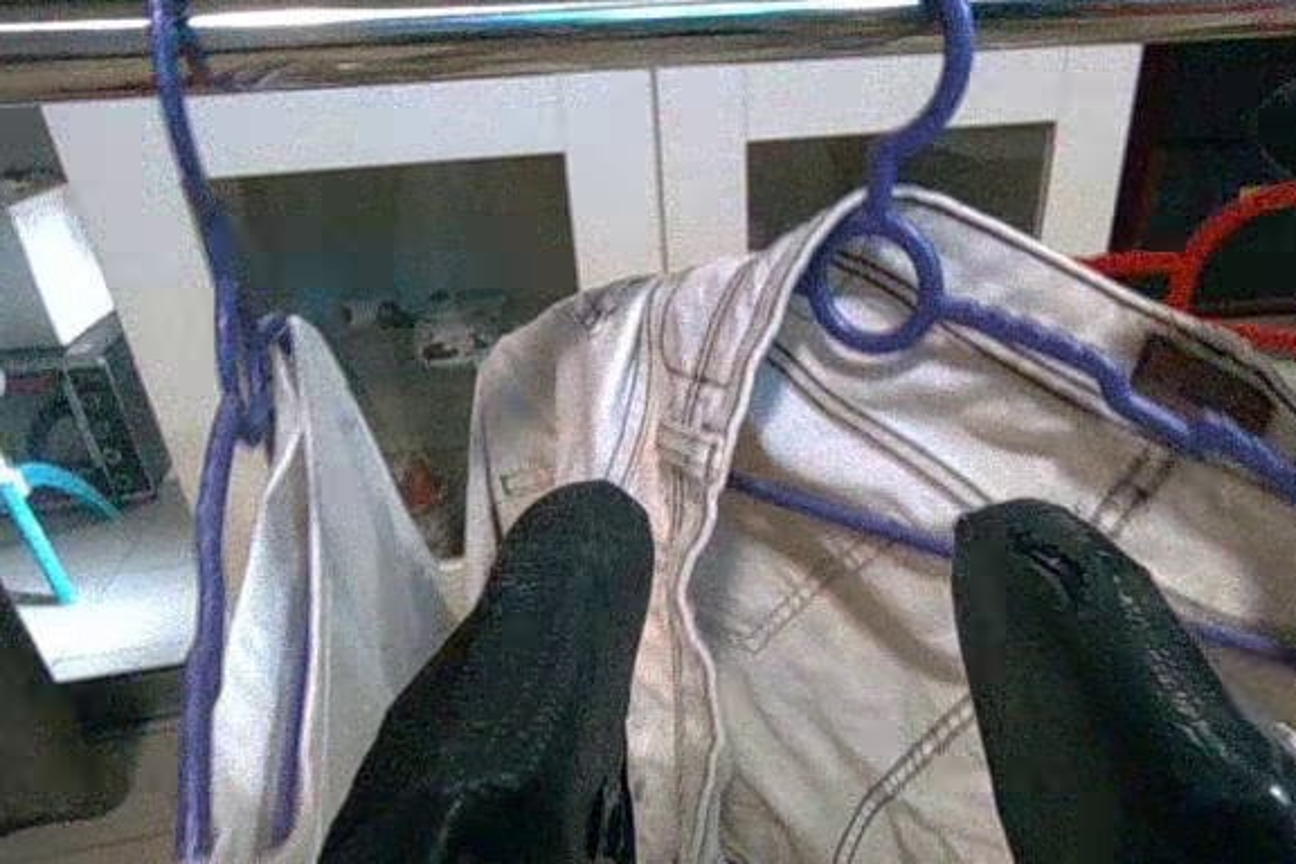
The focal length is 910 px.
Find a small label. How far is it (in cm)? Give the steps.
Location: (1180, 379)
Edge pixels: (1140, 359), (1265, 425)
Span in the image = sqrt((1265 - 1140)^2 + (425 - 359)^2) = 141 px
Actual span: about 3.7 cm
Depth = focal length * actual span / span in the image = 910 * 3.7 / 141 = 23.9 cm
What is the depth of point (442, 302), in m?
0.853
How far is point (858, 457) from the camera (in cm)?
28.1
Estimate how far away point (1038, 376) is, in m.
0.262
